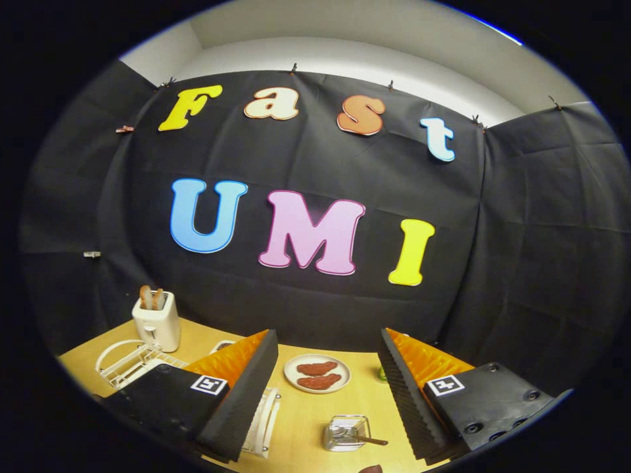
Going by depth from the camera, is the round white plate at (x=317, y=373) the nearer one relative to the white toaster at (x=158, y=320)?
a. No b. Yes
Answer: a.
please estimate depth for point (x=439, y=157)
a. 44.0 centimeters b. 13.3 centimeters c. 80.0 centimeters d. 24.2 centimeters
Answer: c.
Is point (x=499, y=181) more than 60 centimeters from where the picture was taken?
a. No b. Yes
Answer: b.
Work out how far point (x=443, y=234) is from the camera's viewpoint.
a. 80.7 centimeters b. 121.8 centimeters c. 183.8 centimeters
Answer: a.
